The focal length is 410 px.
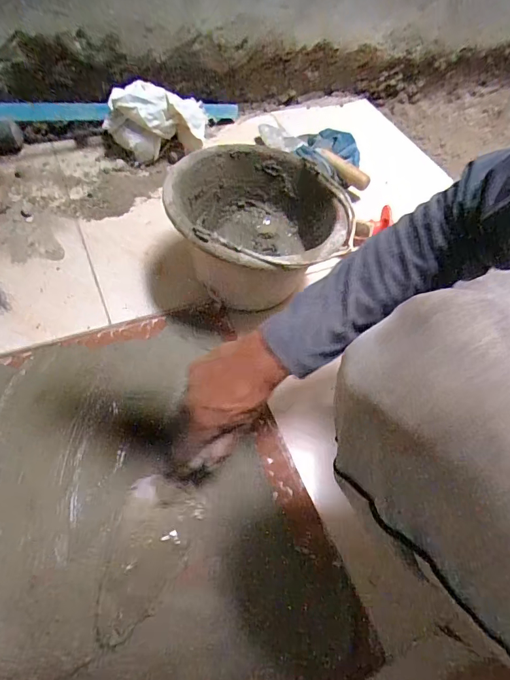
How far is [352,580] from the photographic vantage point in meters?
0.456

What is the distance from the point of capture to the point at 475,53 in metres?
1.208

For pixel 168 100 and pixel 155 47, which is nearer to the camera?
pixel 168 100

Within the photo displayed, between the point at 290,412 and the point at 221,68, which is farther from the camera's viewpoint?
the point at 221,68

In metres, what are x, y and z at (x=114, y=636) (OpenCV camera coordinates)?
(-0.137, 0.287, 0.399)

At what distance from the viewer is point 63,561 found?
1.426 feet

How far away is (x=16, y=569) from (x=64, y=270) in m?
0.432

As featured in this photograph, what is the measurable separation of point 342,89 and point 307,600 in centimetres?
119.2

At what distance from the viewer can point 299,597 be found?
0.442 metres

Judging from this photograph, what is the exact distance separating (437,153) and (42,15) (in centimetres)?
101.0

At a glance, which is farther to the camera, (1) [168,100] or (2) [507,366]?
(1) [168,100]

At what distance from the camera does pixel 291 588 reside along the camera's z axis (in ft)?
1.461

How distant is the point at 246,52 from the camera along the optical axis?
925mm

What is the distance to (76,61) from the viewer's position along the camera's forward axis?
2.727 feet

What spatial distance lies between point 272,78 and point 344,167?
0.409 meters

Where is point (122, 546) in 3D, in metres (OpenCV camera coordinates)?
(-0.139, 0.218, 0.434)

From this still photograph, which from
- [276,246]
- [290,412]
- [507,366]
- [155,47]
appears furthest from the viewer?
[155,47]

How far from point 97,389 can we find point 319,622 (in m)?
0.373

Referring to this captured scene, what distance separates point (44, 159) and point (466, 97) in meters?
1.263

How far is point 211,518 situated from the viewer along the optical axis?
1.531 ft

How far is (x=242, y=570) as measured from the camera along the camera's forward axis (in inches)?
17.65

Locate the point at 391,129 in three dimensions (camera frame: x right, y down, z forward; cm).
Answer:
(36.1, -55.4, 108.6)

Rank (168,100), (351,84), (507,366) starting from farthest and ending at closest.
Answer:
(351,84)
(168,100)
(507,366)
